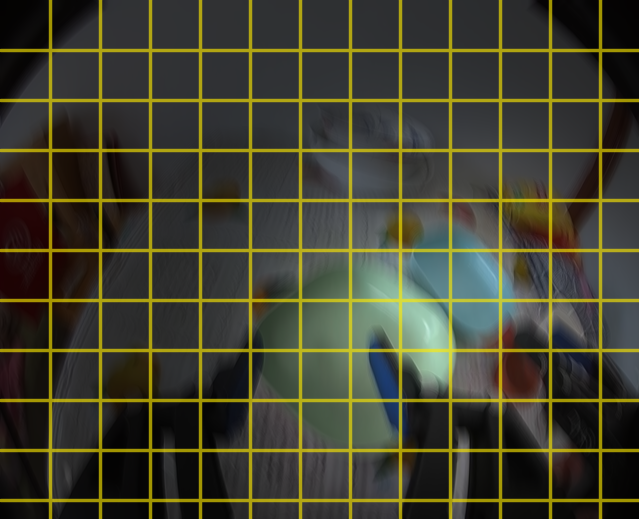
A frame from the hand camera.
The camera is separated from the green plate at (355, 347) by 8 inches.
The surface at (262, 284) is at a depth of 9 inches.
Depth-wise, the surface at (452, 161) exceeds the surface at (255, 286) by 8 inches.
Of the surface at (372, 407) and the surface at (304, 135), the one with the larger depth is the surface at (304, 135).
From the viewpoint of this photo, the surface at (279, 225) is 11 inches away.
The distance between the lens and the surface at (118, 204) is 19 inches.
